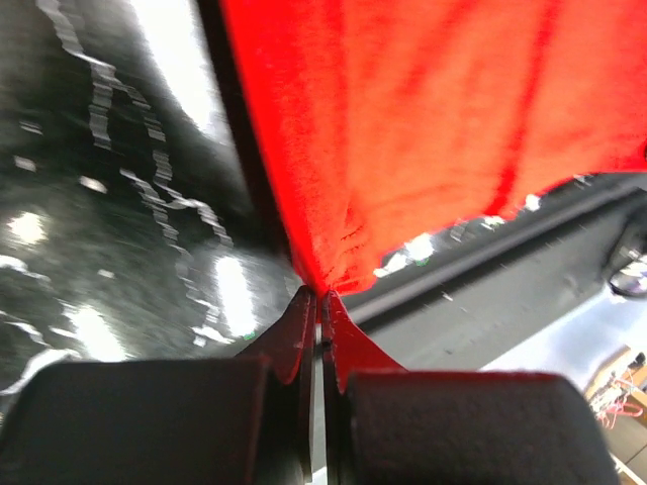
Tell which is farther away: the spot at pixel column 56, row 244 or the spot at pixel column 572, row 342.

spot at pixel column 572, row 342

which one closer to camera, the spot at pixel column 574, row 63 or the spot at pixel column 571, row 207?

spot at pixel column 574, row 63

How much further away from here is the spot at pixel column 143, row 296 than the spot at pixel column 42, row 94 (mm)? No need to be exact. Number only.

43

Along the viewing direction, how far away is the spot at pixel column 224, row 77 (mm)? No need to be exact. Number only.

107

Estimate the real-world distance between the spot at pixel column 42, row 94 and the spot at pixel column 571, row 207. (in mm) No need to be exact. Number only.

297

